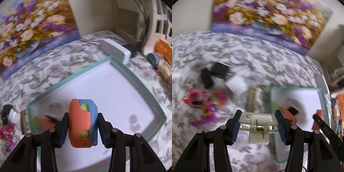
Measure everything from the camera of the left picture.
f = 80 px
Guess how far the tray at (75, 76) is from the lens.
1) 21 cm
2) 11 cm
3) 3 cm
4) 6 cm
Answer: 1
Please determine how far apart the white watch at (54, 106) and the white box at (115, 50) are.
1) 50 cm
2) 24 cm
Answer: 2
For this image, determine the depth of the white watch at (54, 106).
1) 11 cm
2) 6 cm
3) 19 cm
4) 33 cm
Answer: 3
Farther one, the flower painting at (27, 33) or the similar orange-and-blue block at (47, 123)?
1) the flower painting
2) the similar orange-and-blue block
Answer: 1
